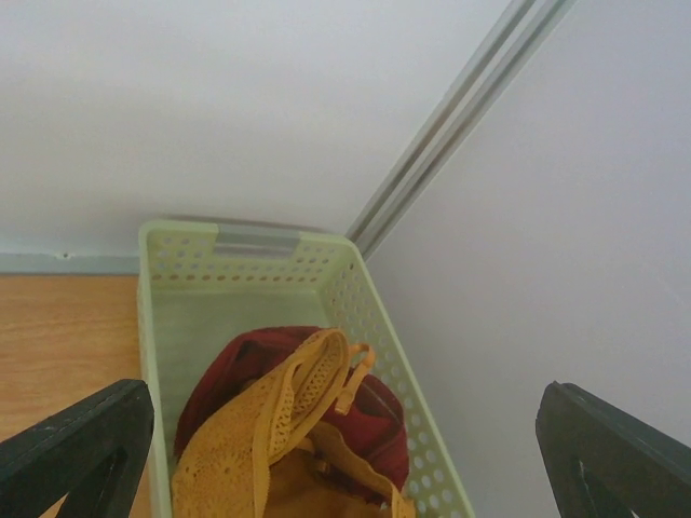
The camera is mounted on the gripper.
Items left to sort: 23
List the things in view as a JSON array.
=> ["pale green plastic basket", "mustard-yellow fabric item", "dark red fabric item", "wooden surface", "white walls", "metal corner strip", "two dark gripper fingers"]
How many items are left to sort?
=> There are 23 items left to sort.
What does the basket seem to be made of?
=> Perforated plastic
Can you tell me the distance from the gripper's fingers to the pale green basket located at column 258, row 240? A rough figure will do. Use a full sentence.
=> Right now, the pale green basket located at column 258, row 240 is 31 cm from the gripper tips.
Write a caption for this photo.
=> A robot's gripper reaches toward a plastic basket holding mustard-yellow and dark red fabric items.
